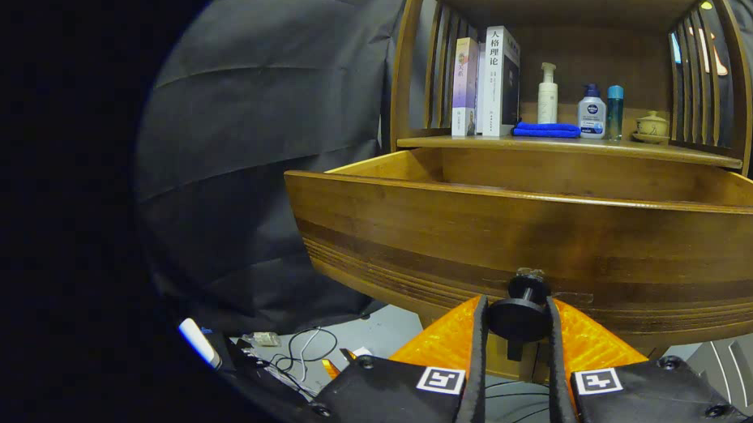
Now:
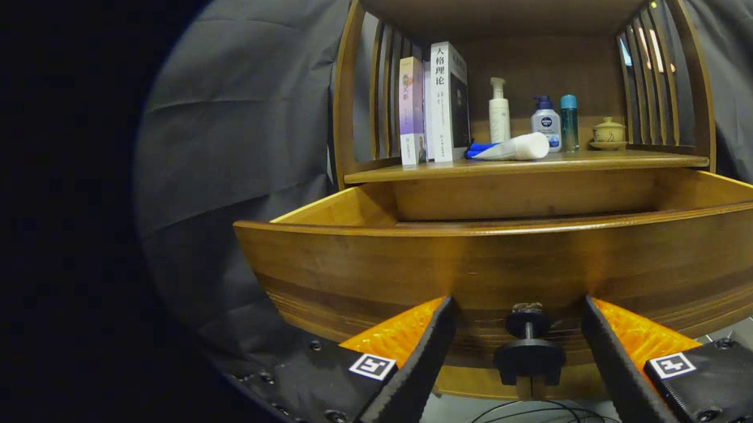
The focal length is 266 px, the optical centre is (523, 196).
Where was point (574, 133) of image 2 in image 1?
[618, 123]
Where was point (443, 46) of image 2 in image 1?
[499, 30]
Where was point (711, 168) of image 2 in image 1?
[743, 171]
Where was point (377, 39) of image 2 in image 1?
[435, 19]
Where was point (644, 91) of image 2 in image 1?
[690, 89]
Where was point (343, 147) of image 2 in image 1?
[398, 114]
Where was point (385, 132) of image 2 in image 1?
[438, 104]
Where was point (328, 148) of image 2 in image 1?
[381, 116]
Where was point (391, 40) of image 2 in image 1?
[449, 20]
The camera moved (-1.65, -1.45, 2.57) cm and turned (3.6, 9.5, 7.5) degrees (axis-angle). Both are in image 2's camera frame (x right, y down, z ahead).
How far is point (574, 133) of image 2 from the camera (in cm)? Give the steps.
In image 1: (618, 123)
Lens distortion: too large to triangulate
Depth by eye ≈ 54.4 cm
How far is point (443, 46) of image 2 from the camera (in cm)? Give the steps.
In image 1: (499, 30)
Lens distortion: too large to triangulate
Depth by eye ≈ 41.0 cm
